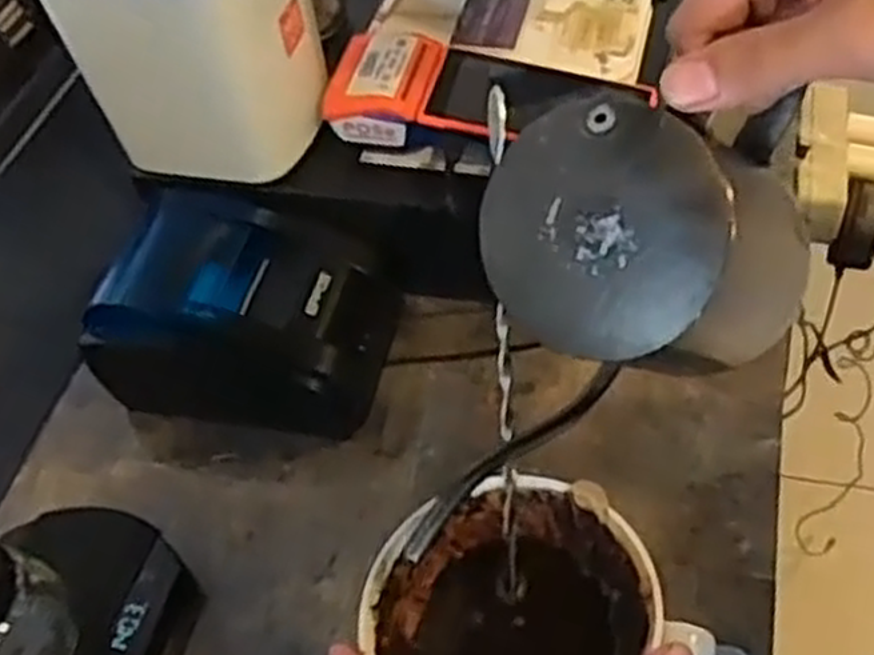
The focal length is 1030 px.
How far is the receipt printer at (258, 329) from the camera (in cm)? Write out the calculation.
Edge pixels: (101, 279), (383, 367)
Physical span ≈ 20.4 cm
Span in pixels = √((383 - 101)² + (367 - 279)²) = 295 px
Distance = focal length · physical span / span in pixels = 1030 · 20.4 / 295 = 71.2 cm
